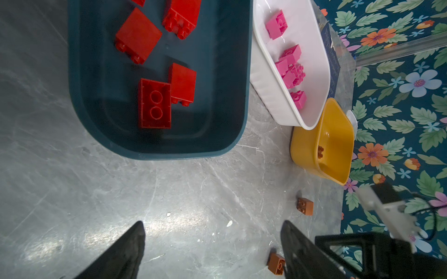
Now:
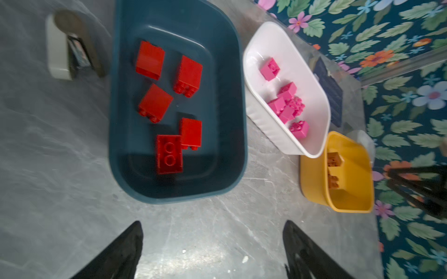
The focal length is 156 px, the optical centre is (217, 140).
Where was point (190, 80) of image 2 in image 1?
[185, 12]
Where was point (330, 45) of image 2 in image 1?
[337, 13]
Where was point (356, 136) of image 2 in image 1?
[344, 116]
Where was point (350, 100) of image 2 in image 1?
[344, 79]
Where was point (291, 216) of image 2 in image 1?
[276, 185]
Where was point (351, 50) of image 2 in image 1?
[357, 23]
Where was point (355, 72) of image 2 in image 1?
[354, 50]
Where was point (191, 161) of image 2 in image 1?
[180, 118]
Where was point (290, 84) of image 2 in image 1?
[296, 47]
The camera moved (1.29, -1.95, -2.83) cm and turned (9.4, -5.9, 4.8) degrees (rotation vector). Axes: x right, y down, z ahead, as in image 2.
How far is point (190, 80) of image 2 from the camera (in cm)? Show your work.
Same point in image 1: (185, 12)
Lens distortion: small, but non-square pixels can throw off triangulation
Depth ~ 22.3 cm
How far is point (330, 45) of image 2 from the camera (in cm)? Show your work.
Same point in image 1: (337, 13)
Lens distortion: small, but non-square pixels can throw off triangulation
Depth ~ 52.2 cm
